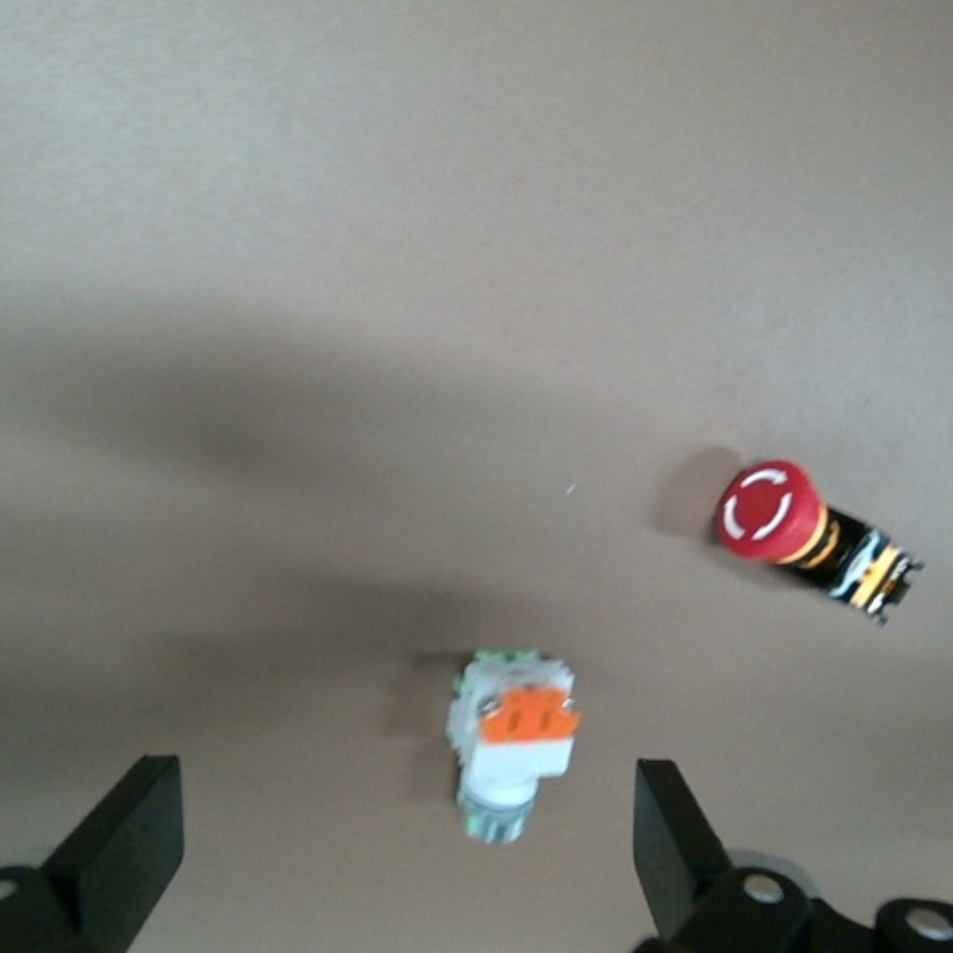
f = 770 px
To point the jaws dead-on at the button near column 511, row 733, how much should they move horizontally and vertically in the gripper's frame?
2.8 cm to the right, 3.0 cm down
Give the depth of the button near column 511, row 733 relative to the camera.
Approx. 25.9 cm
